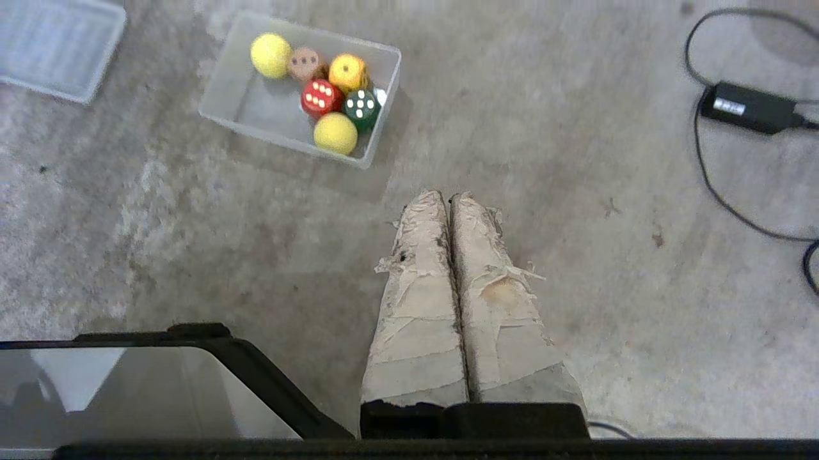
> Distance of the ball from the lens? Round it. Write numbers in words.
sixty-three centimetres
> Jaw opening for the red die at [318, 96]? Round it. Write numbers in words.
six centimetres
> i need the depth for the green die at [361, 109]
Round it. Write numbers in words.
sixty-one centimetres
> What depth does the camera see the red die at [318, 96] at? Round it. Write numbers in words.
sixty-two centimetres
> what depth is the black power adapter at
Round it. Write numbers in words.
sixty centimetres
